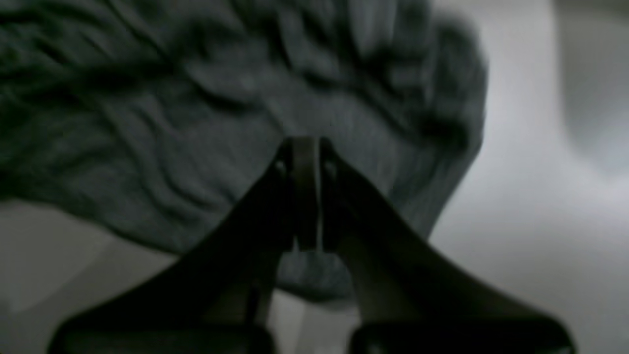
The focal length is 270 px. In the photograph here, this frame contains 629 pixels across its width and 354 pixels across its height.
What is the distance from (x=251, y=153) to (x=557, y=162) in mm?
200

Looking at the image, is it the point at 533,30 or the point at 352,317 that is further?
the point at 533,30

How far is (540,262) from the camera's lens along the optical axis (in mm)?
160

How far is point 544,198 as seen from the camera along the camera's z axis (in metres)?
0.17

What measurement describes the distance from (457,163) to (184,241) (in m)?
0.17

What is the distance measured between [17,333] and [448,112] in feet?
0.95

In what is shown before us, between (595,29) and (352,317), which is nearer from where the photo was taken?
(352,317)

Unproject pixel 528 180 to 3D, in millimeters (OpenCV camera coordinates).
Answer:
(138, 2, 174)

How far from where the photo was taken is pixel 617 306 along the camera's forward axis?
0.15 metres

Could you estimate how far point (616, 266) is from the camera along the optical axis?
0.16 metres

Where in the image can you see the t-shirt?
[196,123]

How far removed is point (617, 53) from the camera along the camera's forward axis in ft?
0.67

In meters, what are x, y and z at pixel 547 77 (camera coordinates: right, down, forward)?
(0.170, -0.073, 0.196)

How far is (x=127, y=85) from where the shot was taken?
0.17 metres

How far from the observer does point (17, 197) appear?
0.16 m

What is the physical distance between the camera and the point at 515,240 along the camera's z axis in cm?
16.4

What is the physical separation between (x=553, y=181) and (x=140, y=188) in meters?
0.26
